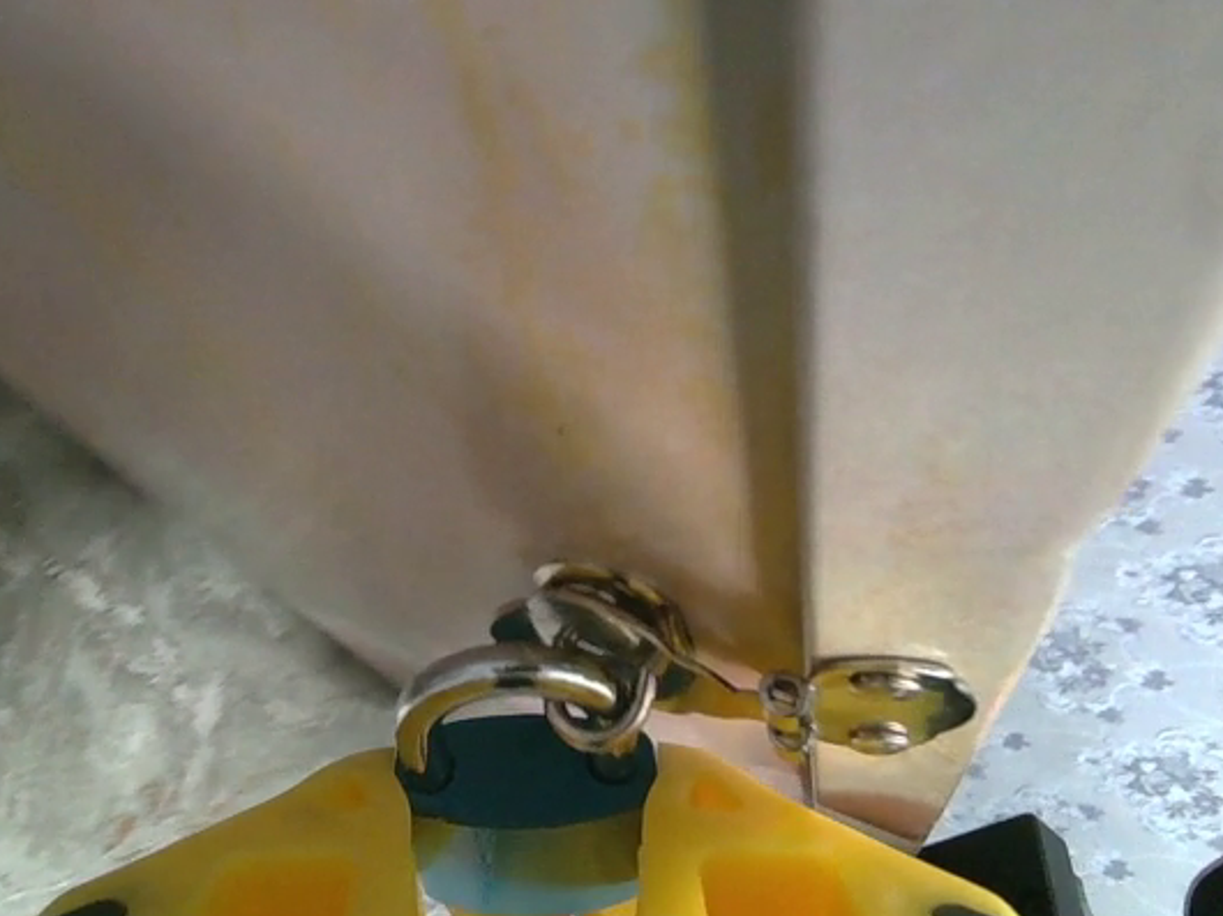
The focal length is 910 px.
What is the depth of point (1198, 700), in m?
0.523
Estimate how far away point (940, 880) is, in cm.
6.6
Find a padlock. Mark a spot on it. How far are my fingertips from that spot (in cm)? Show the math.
Where the fingertips would meet: pixel (524, 812), depth ≈ 9.3 cm
Padlock: pixel (529, 822), depth ≈ 8.3 cm
Forward = object depth - fingertip depth = 8.3 - 9.3 = -1.0 cm
Right of the fingertips ≈ 0.0 cm
Down from the fingertips ≈ -0.3 cm
Total distance = √(forward² + right² + down²) = √((-1.0)² + 0.0² + (-0.3)²) = 1.0 cm
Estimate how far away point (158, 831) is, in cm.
13.1
